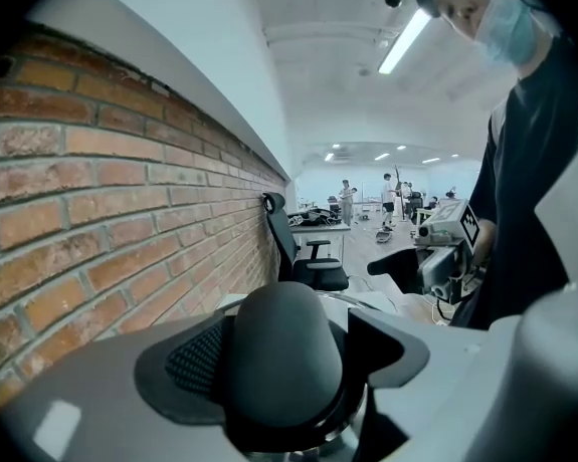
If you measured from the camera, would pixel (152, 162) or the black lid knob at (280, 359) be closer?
the black lid knob at (280, 359)
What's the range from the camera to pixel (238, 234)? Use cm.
74.2cm
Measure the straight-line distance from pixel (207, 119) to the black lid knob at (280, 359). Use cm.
71.8cm
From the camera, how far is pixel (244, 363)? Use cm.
6.9cm
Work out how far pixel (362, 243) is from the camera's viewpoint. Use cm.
328.7cm
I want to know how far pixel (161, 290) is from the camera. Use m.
0.274m
